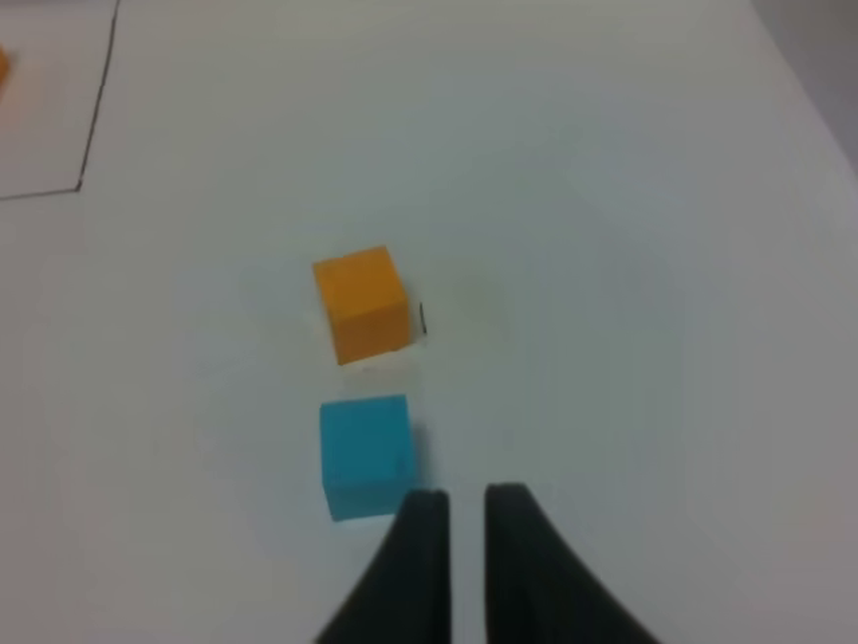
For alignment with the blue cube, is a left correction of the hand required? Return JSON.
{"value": true}
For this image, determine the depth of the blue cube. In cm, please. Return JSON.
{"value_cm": 35}
